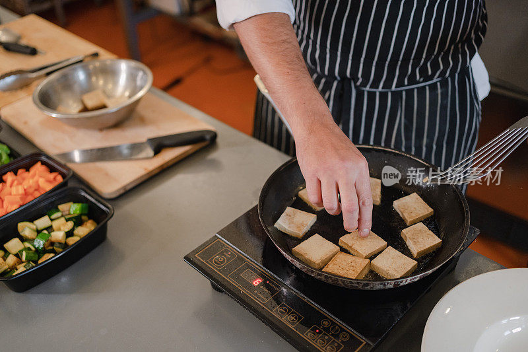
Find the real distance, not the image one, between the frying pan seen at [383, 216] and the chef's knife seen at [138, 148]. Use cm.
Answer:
46.6 cm
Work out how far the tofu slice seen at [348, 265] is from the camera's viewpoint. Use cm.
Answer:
91.5 cm
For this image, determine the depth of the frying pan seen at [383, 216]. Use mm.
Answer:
1017 mm
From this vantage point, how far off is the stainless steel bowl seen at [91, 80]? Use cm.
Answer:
137.5 cm
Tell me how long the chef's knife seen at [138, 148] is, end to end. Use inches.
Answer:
11.6 in
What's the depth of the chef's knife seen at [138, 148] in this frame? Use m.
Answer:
1.215 m
